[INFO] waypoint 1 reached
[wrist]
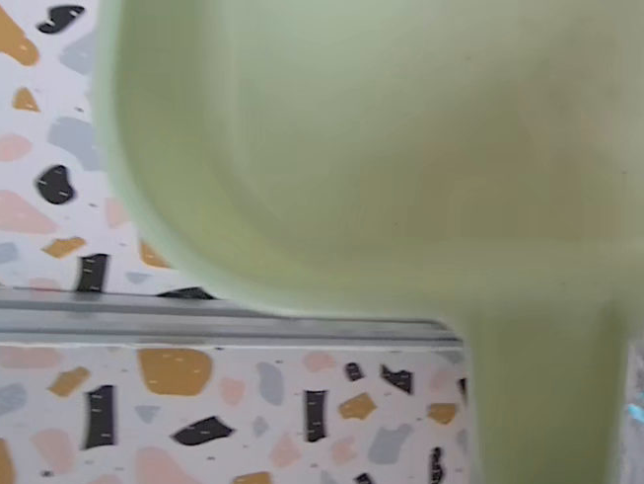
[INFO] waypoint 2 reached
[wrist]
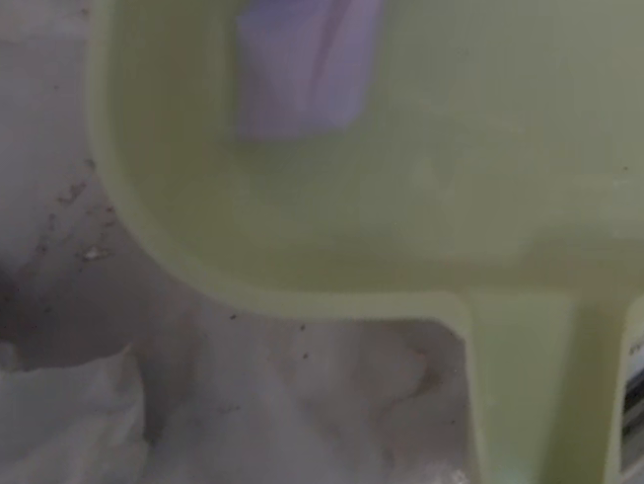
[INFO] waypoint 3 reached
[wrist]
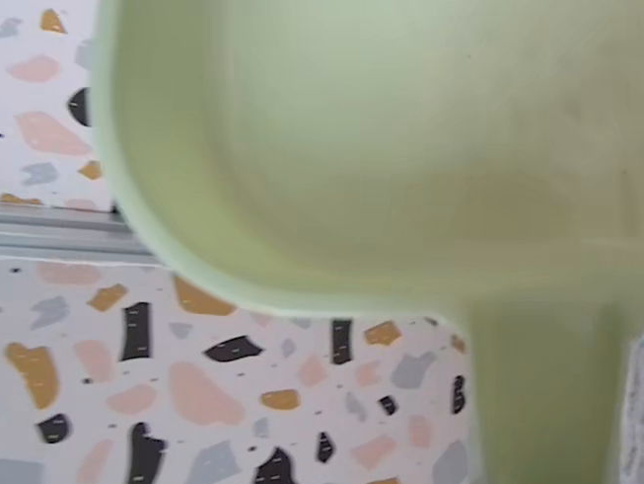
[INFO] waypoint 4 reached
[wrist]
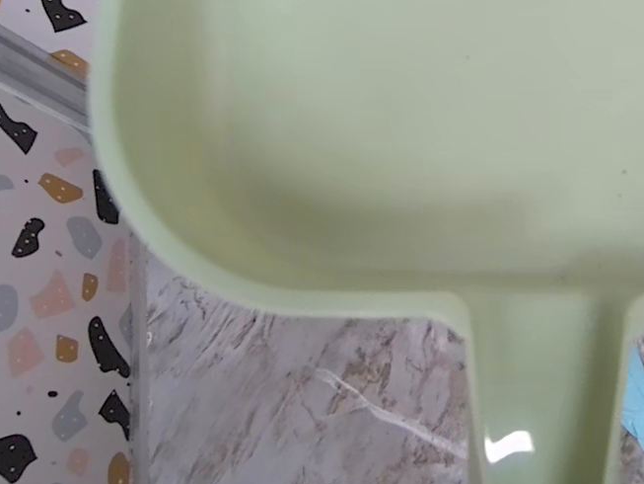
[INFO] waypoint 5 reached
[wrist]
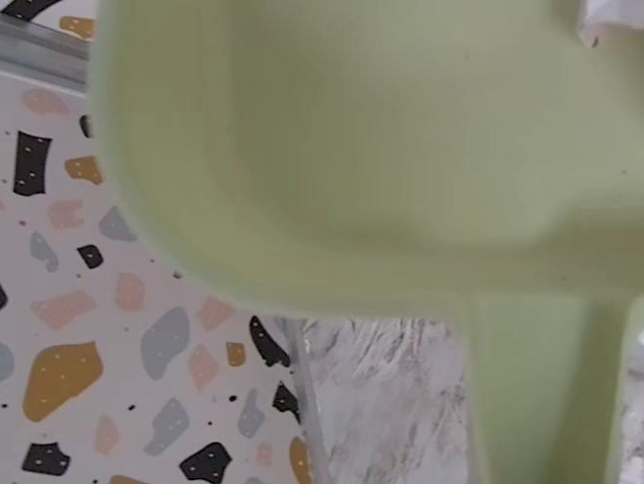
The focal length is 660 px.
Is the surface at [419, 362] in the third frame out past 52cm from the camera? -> Yes
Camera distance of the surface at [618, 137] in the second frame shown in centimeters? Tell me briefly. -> About 10.0cm.
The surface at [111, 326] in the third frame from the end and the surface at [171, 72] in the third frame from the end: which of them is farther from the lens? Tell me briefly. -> The surface at [111, 326] in the third frame from the end sits farther back.
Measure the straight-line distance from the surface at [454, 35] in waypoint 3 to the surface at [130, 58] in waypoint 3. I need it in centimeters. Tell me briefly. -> 4.6cm or so.
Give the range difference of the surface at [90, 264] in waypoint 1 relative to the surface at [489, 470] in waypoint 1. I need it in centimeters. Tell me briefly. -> Roughly 59.8cm farther from the camera.
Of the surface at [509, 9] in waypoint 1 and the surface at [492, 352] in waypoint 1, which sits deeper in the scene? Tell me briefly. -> The surface at [509, 9] in waypoint 1 is further away.
